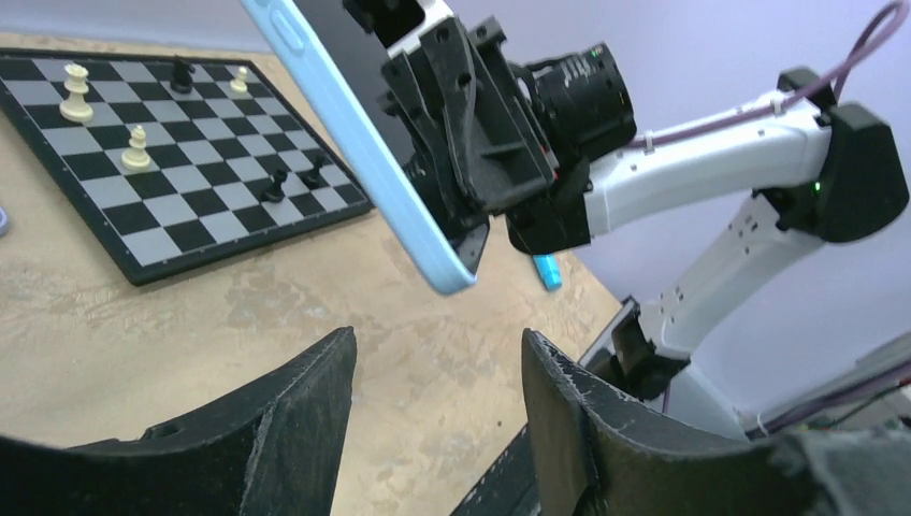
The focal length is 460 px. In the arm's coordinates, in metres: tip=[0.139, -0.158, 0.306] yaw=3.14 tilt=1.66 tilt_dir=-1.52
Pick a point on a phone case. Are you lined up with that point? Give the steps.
Phone case: at (355, 129)
Going straight down, the gripper lands at: (437, 337)
Offset right in the picture ~ -0.048 m
Offset up in the picture ~ 0.022 m
Picture right, in the arm's axes = (cos(yaw), sin(yaw)) = (cos(3.14), sin(3.14)) = (-1.000, 0.002)
Picture up, in the arm's axes = (-sin(yaw), cos(yaw)) = (-0.002, -1.000)
Move = offset right * picture right + offset up * picture up = -0.048 * (-1.000, 0.002) + 0.022 * (-0.002, -1.000) = (0.048, -0.022) m
Target = tip + move = (0.139, -0.158) + (0.048, -0.022) = (0.187, -0.180) m
Length of the move = sqrt(0.048**2 + (-0.022)**2) = 0.053 m
Lined up (within 0.02 m)? 0.053 >= 0.02, so no
